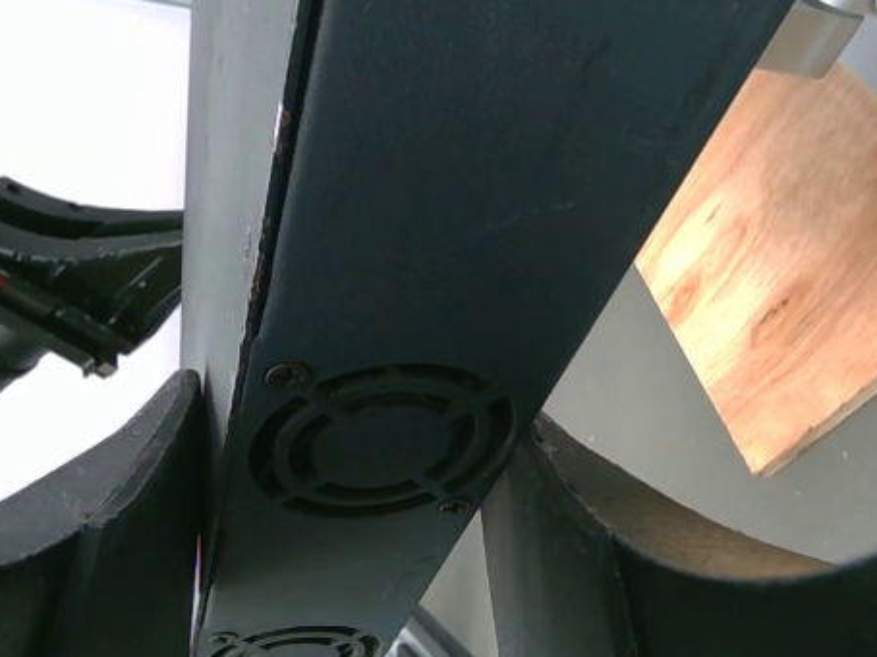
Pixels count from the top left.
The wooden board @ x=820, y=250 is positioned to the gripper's right.
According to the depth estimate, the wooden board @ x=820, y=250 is 36 centimetres from the camera.
